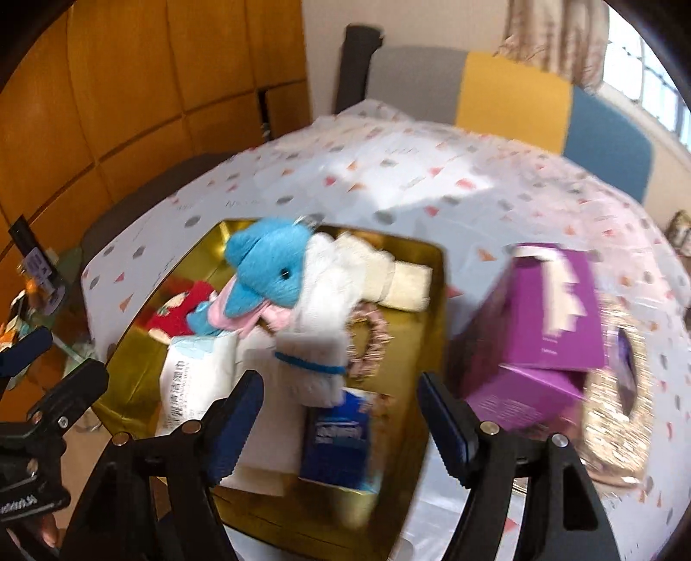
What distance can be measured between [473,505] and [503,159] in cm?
83.6

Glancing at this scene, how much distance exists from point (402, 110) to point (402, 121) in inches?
2.64

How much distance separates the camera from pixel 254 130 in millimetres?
1028

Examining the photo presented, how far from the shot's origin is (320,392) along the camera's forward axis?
0.525 feet

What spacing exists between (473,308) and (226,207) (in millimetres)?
431

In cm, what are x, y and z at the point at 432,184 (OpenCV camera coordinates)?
(17.0, -21.2, 42.6)

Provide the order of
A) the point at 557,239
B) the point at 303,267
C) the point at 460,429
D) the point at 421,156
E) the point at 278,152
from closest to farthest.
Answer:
the point at 460,429
the point at 303,267
the point at 557,239
the point at 421,156
the point at 278,152

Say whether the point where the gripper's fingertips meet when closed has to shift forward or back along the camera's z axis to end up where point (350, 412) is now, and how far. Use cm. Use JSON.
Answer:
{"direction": "forward", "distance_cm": 4.3}

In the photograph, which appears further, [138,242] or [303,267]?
[138,242]

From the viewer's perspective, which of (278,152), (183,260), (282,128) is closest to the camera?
(183,260)

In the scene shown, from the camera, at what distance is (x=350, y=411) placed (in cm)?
17.2

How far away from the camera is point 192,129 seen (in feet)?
2.54

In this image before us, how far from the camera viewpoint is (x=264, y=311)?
22.7 centimetres

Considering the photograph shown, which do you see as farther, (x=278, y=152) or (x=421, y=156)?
(x=278, y=152)

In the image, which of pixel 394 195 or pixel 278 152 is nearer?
pixel 394 195

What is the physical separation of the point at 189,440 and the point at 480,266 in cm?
34.4

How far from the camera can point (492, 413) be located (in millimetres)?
135

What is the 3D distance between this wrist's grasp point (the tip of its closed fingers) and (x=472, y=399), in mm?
81

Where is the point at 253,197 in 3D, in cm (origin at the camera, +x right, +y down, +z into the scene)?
(-15.6, -18.8, 43.9)

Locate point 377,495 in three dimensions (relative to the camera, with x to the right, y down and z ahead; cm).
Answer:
(2.9, 14.4, 15.7)

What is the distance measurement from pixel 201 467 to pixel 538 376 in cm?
14.0

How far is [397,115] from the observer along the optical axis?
2.531 feet

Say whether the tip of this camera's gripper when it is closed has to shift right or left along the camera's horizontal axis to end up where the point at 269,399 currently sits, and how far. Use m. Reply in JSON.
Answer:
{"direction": "left", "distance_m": 0.054}

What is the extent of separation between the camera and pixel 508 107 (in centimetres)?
55.2

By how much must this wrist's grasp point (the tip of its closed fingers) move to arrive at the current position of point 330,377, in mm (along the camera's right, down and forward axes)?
(-7, 12, 35)

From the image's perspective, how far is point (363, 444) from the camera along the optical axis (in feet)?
0.52

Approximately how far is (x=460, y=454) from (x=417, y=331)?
0.19 m
